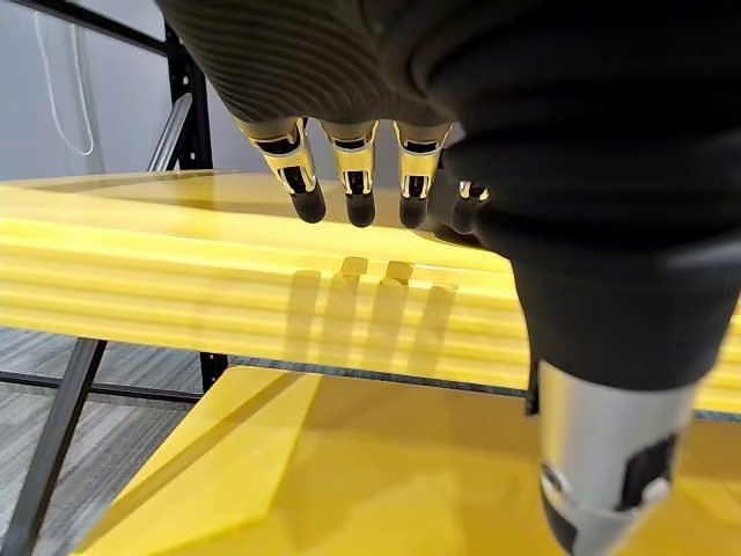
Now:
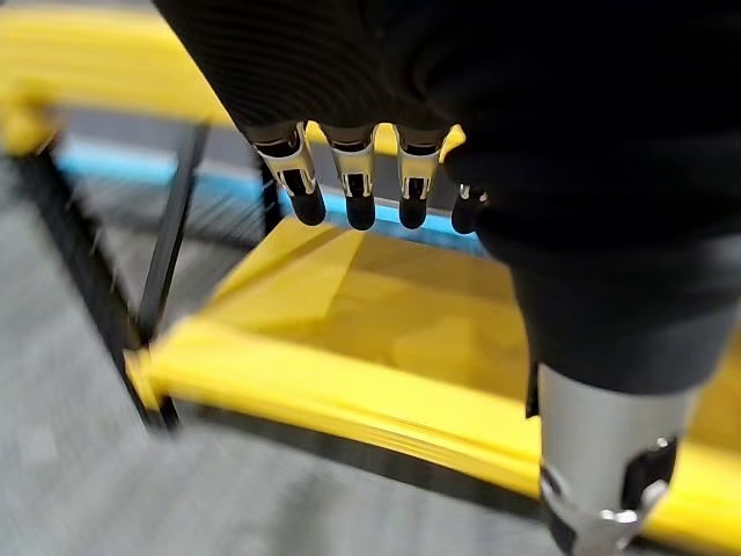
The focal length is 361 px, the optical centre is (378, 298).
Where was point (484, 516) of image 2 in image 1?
out of view
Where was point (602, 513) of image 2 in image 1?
on the gripper
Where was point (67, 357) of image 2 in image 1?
out of view
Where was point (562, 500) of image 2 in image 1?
on the gripper
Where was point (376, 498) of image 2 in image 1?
out of view
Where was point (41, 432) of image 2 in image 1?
out of view
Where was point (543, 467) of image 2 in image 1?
on the gripper
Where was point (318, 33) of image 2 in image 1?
on the gripper
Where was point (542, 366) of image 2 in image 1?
on the gripper
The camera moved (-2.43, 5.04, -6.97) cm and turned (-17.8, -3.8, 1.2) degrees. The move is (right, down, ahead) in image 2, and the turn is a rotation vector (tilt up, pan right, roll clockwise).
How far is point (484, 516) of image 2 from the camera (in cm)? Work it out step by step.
Match in image 1: out of view, so can't triangulate
Depth ≈ 54.7 cm
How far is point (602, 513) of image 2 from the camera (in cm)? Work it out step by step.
Match in image 1: it moves with the camera, so can't triangulate
Depth ≈ 7.5 cm
